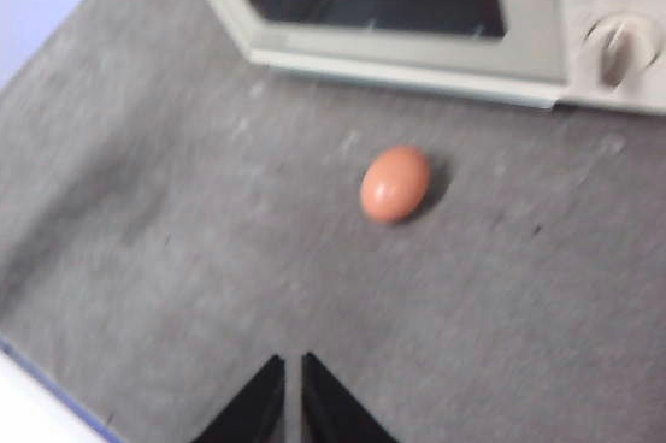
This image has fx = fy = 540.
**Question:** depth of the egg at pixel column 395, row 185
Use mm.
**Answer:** The egg at pixel column 395, row 185 sits about 364 millimetres away.

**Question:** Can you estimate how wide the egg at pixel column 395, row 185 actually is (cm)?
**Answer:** I'd say 4.6 centimetres.

